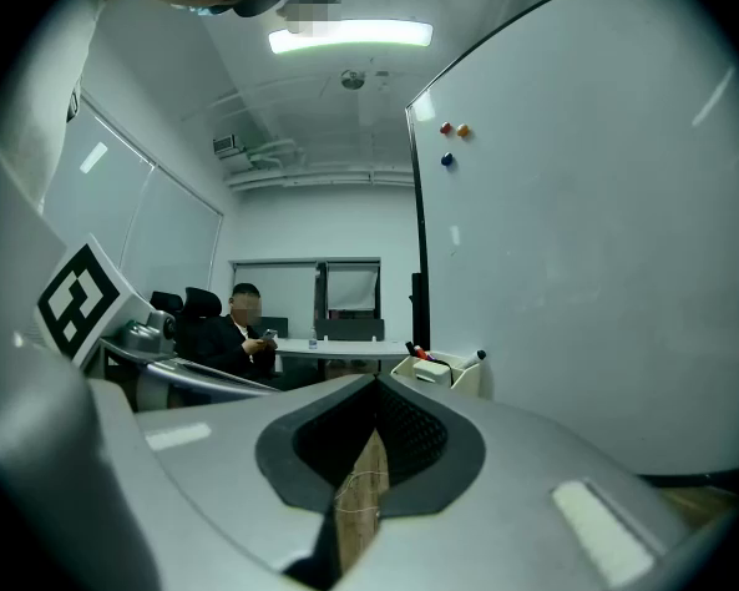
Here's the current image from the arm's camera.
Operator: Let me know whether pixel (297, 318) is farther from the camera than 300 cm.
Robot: no
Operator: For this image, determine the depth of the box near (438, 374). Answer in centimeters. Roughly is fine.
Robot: 22 cm
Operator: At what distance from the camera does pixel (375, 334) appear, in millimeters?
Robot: 2114 mm
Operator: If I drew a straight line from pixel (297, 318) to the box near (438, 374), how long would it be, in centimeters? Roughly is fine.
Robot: 237 cm
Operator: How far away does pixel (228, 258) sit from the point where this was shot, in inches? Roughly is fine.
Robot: 90 in
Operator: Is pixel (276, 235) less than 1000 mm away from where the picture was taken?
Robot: no
